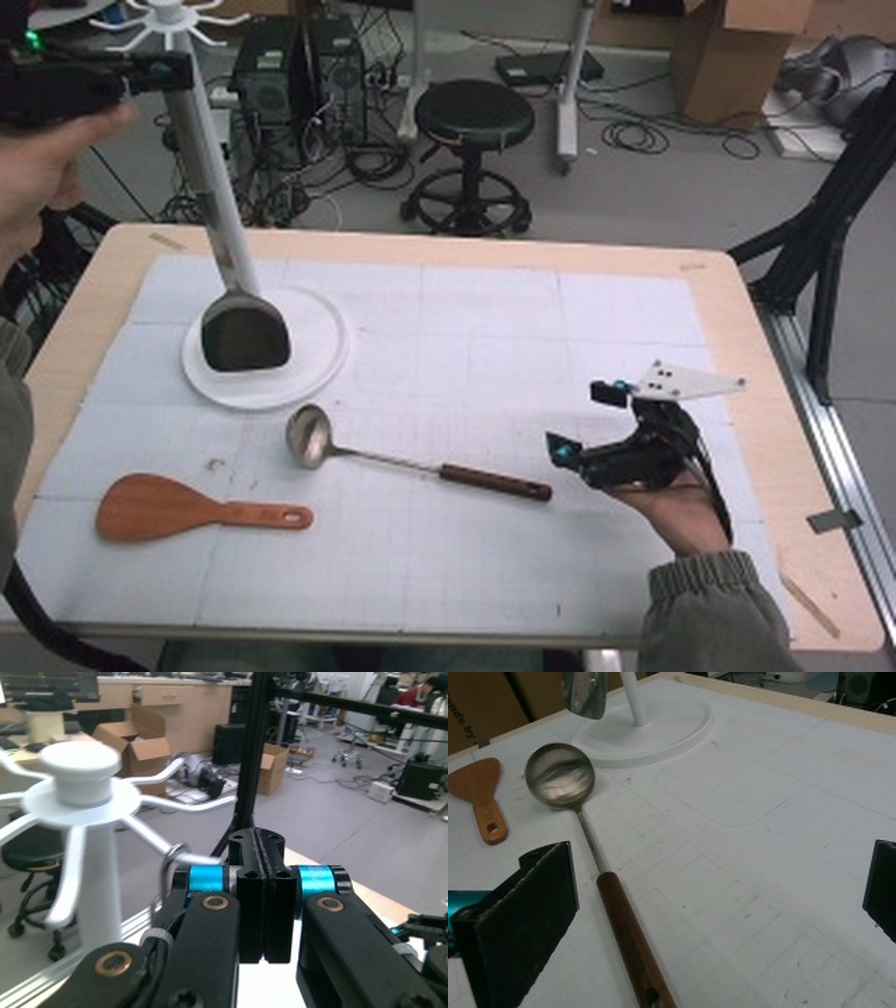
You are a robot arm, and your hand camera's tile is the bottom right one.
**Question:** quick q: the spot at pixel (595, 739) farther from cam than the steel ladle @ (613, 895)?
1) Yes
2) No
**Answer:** 1)

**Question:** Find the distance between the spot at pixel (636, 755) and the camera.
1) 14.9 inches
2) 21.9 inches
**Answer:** 1)

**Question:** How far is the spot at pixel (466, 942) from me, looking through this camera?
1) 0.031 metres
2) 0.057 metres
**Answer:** 2)

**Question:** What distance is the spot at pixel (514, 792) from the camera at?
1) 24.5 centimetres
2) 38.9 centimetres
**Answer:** 2)

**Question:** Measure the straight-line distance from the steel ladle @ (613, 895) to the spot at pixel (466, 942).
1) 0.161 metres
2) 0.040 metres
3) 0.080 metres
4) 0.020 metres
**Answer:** 1)

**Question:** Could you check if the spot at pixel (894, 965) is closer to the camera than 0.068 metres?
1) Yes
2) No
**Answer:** 2)

